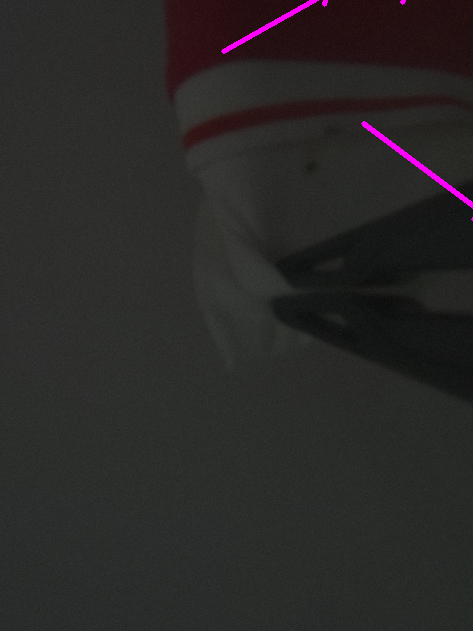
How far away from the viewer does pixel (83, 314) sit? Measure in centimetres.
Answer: Roughly 33.2 centimetres.
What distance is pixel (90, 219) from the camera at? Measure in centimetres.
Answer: Roughly 34.0 centimetres.
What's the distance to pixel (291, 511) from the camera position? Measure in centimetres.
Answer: Roughly 35.6 centimetres.
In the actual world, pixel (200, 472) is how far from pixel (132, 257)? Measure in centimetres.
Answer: Roughly 16.7 centimetres.
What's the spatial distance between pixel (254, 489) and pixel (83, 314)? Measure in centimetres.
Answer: Roughly 18.1 centimetres.
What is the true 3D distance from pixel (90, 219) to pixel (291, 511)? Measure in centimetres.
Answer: Roughly 26.9 centimetres.
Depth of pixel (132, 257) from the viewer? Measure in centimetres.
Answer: Roughly 34.4 centimetres.
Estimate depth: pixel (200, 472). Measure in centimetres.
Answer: Roughly 34.0 centimetres.
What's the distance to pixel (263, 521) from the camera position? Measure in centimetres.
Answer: Roughly 34.8 centimetres.
